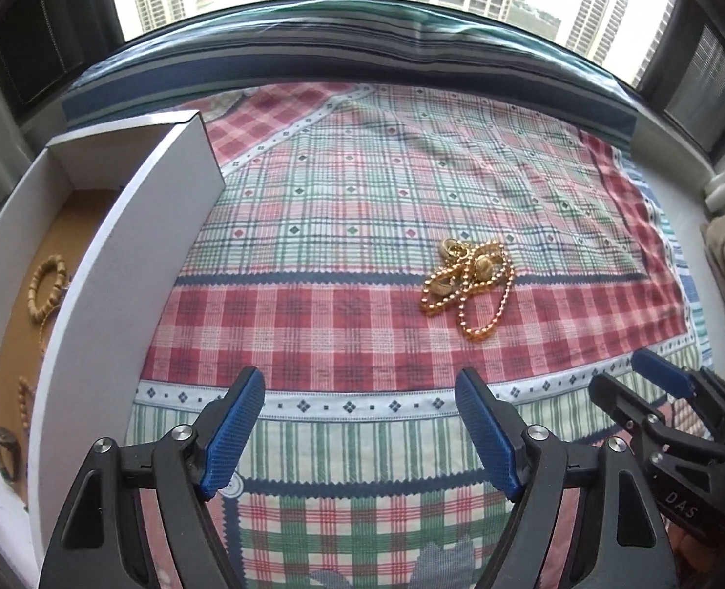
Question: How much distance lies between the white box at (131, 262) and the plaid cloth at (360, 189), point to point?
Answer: My estimate is 21.5 centimetres.

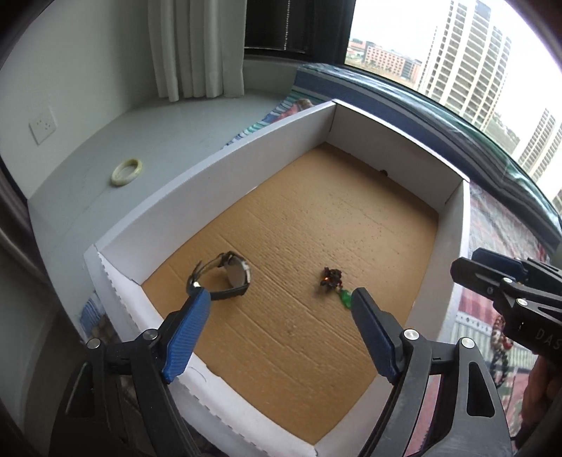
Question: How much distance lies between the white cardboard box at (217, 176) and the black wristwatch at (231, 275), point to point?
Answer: My estimate is 11.7 centimetres.

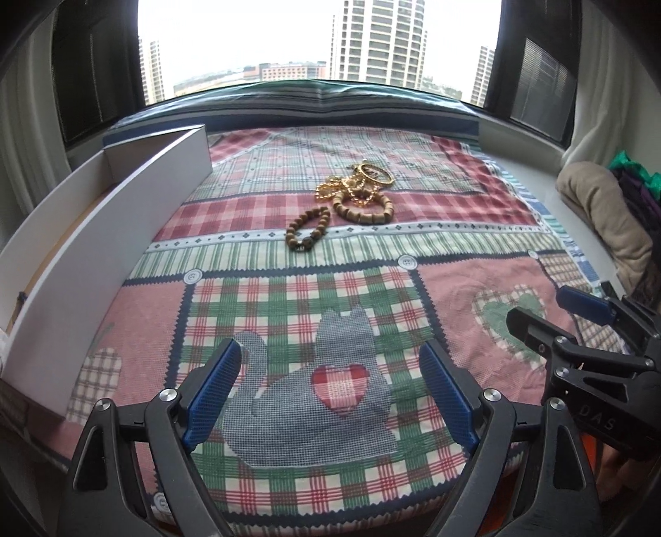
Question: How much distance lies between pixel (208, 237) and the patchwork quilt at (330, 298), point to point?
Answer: My estimate is 17.7 centimetres.

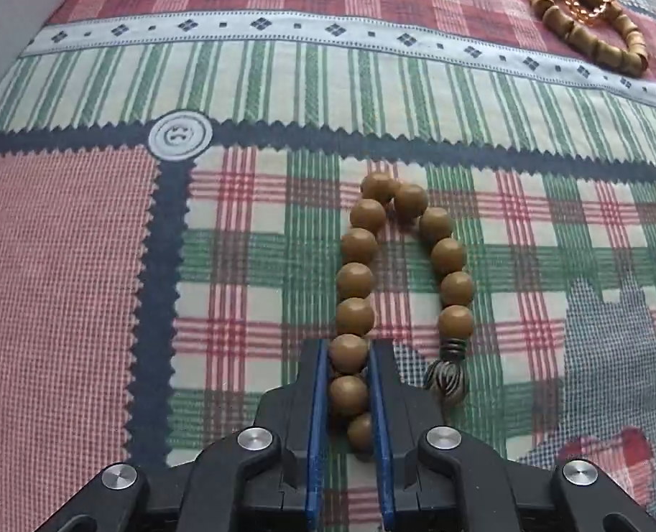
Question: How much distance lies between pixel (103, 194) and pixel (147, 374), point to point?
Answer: My estimate is 6.1 centimetres.

